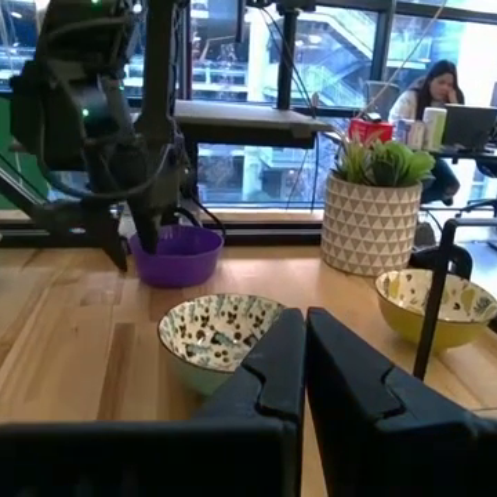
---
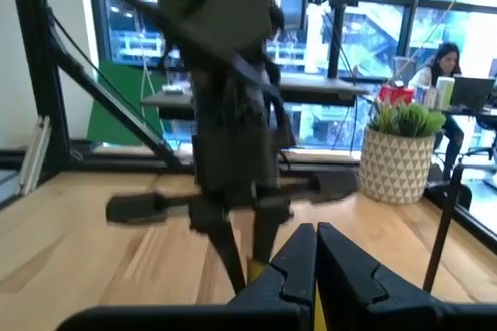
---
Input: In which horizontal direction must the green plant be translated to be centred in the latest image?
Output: left
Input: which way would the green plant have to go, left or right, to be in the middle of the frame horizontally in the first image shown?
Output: left
